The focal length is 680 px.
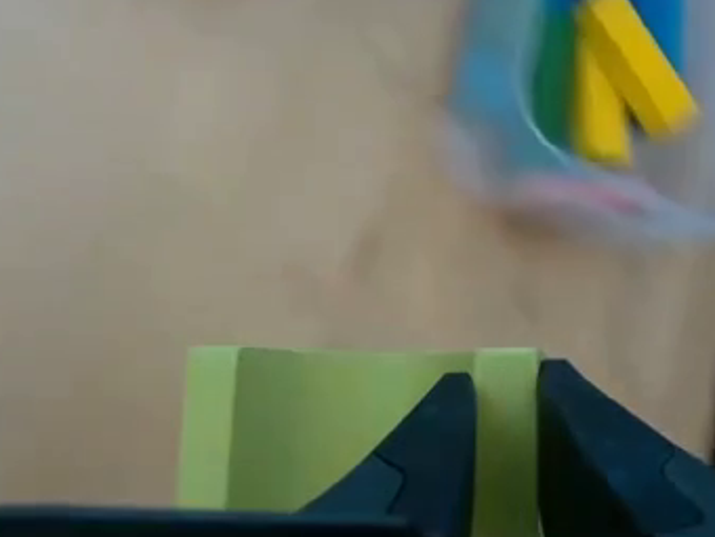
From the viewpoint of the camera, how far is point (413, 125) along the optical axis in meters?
0.334

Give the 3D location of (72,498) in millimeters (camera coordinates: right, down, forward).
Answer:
(-103, 84, 255)

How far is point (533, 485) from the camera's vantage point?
3.72 inches

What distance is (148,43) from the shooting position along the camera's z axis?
0.290 m

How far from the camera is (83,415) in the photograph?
261 millimetres

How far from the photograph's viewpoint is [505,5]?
0.312m

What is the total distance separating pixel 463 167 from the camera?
13.42 inches

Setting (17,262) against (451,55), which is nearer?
(17,262)

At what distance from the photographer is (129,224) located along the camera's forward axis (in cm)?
27.7

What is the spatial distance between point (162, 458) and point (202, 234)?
90 mm

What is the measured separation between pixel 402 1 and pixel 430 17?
0.016m

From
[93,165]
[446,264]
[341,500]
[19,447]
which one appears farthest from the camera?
[446,264]

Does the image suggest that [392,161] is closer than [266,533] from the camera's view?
No

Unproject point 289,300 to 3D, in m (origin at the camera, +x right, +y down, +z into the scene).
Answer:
(-0.029, 0.014, 0.297)

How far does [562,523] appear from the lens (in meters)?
0.079

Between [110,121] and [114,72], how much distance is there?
21 millimetres

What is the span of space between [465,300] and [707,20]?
275mm

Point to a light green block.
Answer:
(343, 445)
